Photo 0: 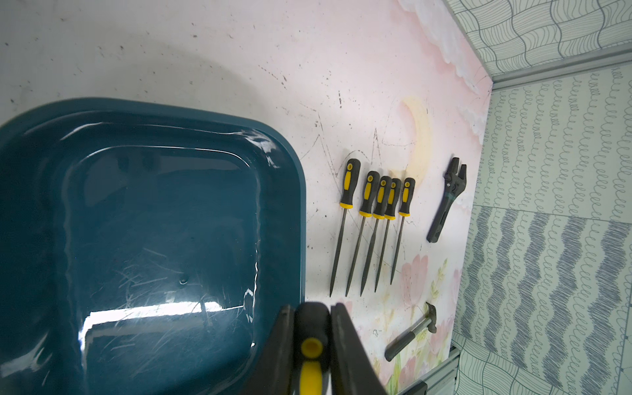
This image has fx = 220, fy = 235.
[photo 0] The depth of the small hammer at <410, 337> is 433 millimeters.
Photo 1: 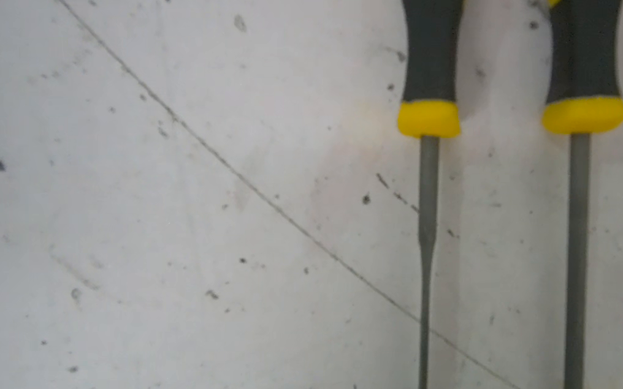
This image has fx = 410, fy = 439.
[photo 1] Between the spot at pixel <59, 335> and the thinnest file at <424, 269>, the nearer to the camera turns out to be the thinnest file at <424, 269>.
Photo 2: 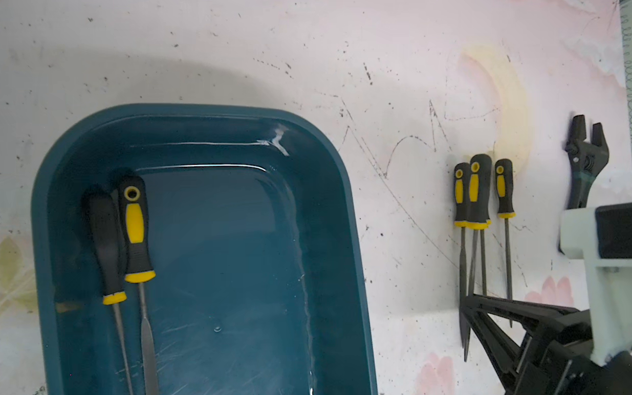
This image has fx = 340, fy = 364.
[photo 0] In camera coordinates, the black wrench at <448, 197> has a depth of 479 millimeters.
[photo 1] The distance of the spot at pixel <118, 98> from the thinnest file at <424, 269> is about 77 millimeters.
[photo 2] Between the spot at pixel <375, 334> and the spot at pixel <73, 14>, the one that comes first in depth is the spot at pixel <73, 14>.
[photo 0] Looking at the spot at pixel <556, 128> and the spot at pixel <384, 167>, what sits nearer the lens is the spot at pixel <384, 167>.
